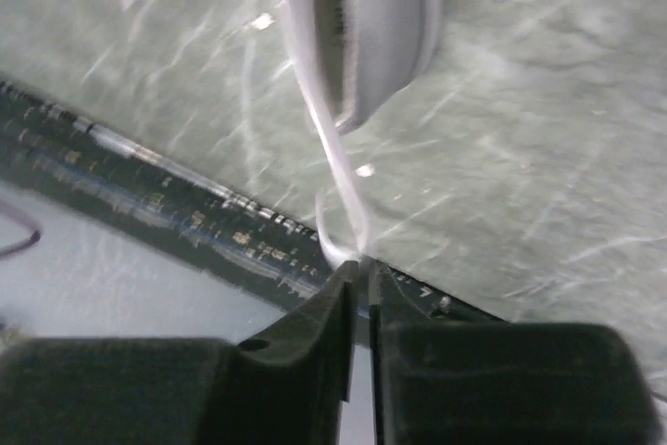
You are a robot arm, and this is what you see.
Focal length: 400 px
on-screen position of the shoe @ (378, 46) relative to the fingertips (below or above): Above.
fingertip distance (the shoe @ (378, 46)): 3.5 in.
